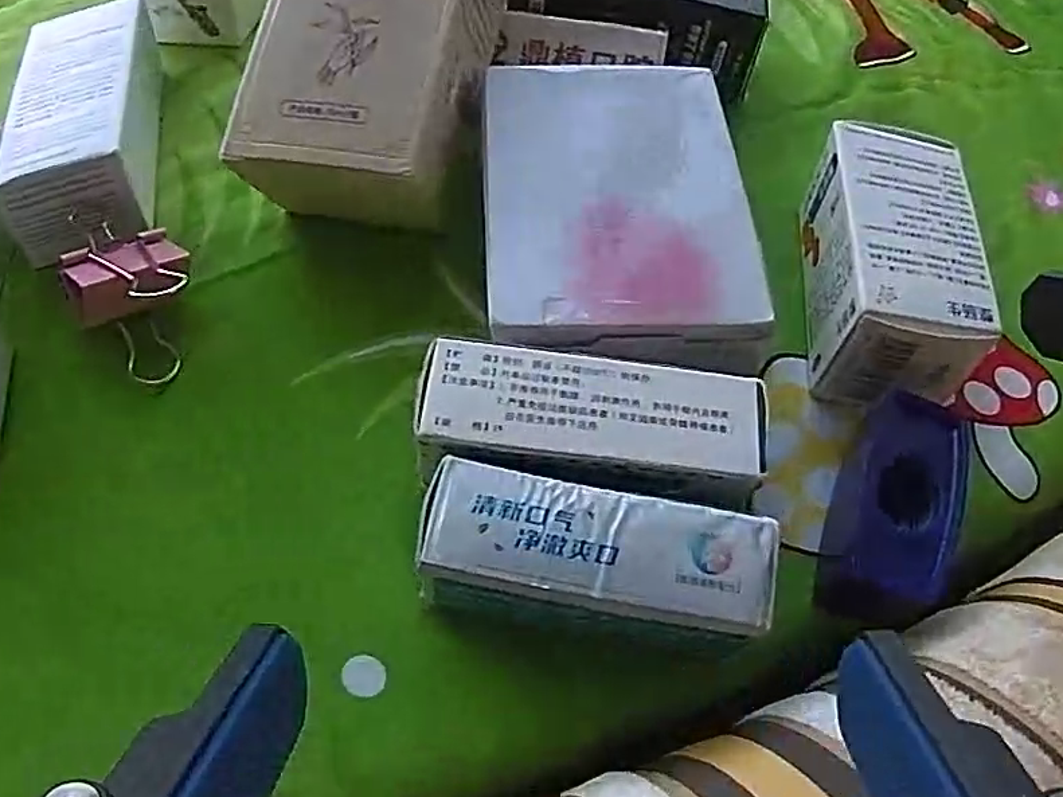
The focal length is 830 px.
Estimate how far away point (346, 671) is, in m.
0.174
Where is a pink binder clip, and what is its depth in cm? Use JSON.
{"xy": [126, 277], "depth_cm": 18.3}
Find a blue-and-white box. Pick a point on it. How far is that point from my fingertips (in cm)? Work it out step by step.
Where the fingertips would meet: pixel (564, 627), depth ≈ 13.1 cm
Blue-and-white box: pixel (597, 553), depth ≈ 15.8 cm
Ahead = object depth - fingertip depth = 15.8 - 13.1 = 2.7 cm
Right of the fingertips ≈ 0.6 cm
Down from the fingertips ≈ -0.8 cm
Distance = √(ahead² + right² + down²) = √(2.7² + 0.6² + (-0.8)²) = 2.9 cm
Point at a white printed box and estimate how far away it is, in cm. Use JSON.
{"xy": [590, 418], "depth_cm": 17.0}
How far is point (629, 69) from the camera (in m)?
0.218
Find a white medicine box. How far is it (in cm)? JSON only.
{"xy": [899, 264], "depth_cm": 18.9}
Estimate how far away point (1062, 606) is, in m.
0.160
